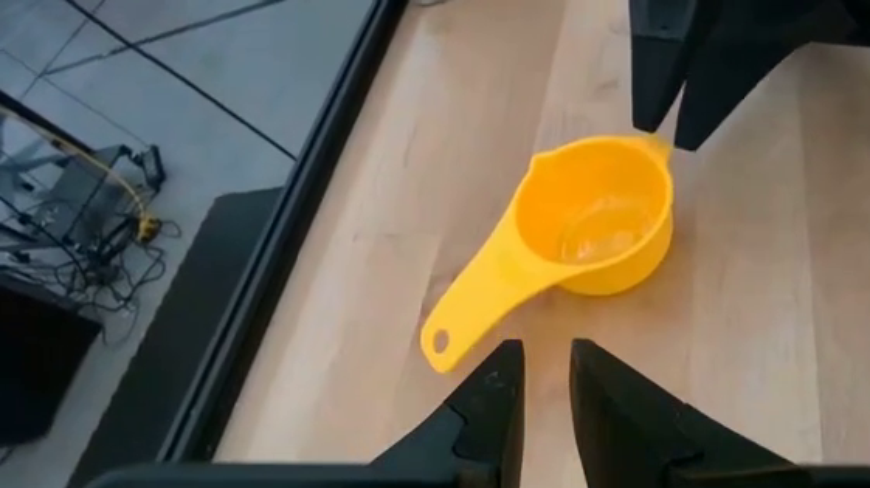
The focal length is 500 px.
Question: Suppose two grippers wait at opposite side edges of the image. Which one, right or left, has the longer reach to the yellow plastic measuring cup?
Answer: left

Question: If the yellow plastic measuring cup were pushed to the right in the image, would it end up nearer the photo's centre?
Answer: no

